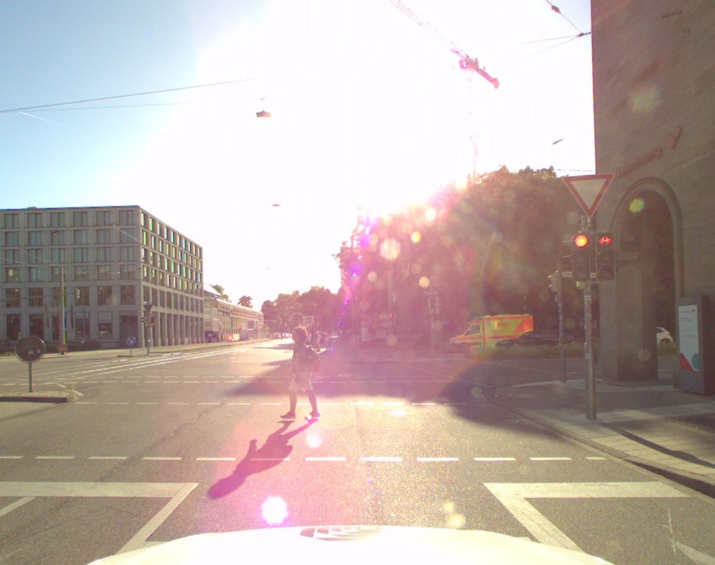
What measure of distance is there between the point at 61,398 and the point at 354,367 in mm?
13016

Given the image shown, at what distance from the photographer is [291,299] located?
79.2m

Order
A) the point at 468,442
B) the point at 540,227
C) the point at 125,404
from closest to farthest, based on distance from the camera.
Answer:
the point at 468,442 → the point at 125,404 → the point at 540,227

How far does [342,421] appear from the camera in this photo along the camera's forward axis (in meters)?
8.86

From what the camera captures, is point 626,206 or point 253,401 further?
point 626,206

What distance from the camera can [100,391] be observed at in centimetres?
1354

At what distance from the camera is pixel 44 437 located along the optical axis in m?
7.45

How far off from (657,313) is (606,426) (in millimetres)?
7610

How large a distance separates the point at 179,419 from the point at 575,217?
136 feet

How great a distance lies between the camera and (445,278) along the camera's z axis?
43766 mm

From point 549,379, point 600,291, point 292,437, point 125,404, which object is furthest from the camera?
point 549,379

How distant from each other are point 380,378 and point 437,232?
2937cm

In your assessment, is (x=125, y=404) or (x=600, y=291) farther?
(x=600, y=291)

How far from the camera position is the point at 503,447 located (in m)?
6.89

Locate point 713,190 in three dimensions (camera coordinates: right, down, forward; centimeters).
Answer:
(700, -175, 1066)

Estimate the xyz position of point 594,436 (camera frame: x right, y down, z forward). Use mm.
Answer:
(3436, 2244, 7433)

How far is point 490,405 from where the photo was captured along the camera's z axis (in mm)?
11112

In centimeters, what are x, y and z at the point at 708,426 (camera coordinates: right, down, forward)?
(513, 211, 758)

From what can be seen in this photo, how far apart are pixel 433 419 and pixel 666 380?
7143mm

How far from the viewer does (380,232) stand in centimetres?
5362

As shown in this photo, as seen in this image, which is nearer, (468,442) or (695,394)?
(468,442)

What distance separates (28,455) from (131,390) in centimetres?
806

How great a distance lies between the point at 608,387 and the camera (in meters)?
12.5
